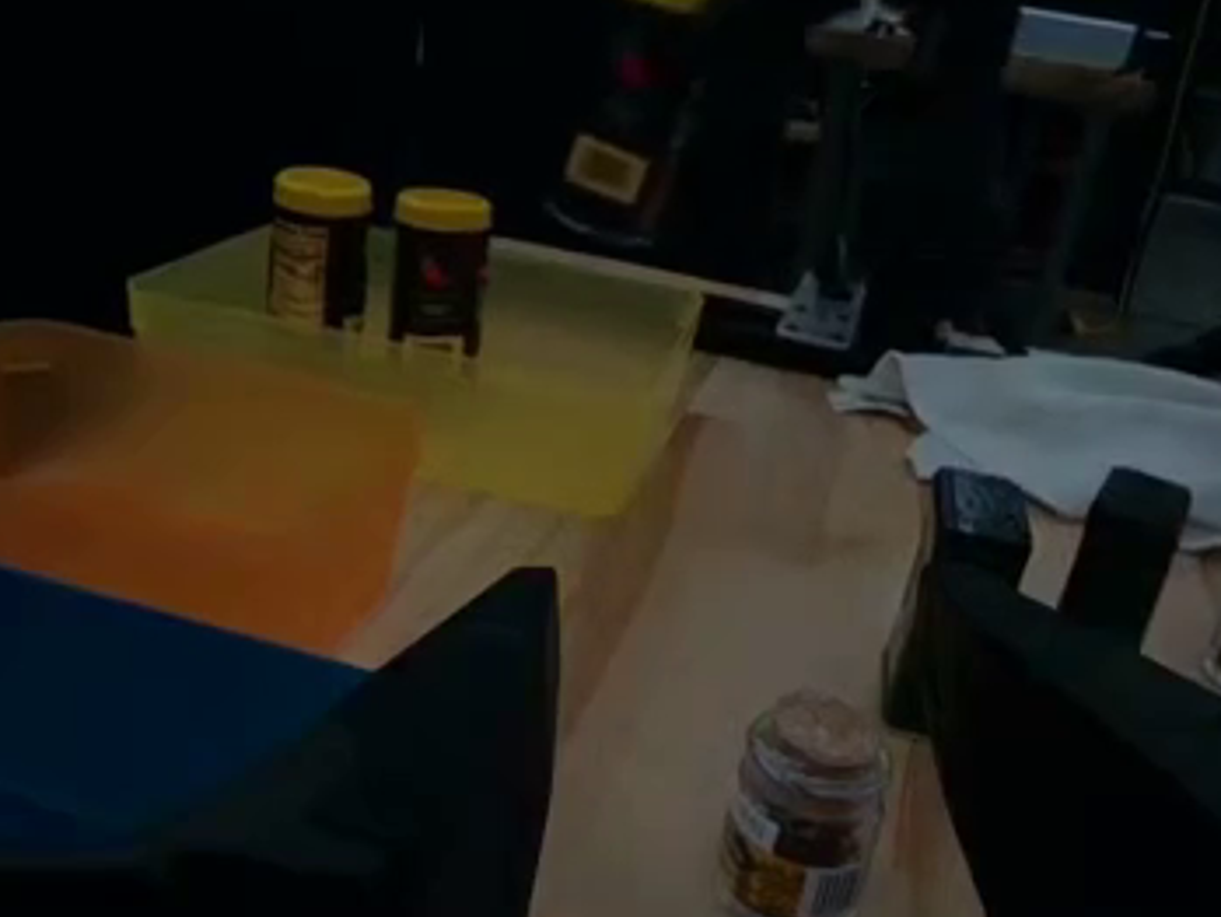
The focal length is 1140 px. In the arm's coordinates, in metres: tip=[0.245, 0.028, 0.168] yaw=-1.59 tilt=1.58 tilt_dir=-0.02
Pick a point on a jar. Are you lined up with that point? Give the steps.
Jar: pixel (645, 85)
Spot straight below the gripper: below the picture
Error right in the picture ~ -0.015 m
Error up in the picture ~ 0.380 m
Picture right, in the arm's axes = (cos(yaw), sin(yaw)) = (cos(-1.59), sin(-1.59)) = (-0.019, -1.000)
Picture up, in the arm's axes = (-sin(yaw), cos(yaw)) = (1.000, -0.019)
Move = error right * picture right + error up * picture up = -0.015 * (-0.019, -1.000) + 0.380 * (1.000, -0.019) = (0.380, 0.008) m
Goal = tip + move = (0.245, 0.028) + (0.380, 0.008) = (0.625, 0.036) m
Distance to move = sqrt(0.380**2 + 0.008**2) = 0.380 m
Lined up (within 0.02 m)? 0.380 >= 0.02, so no
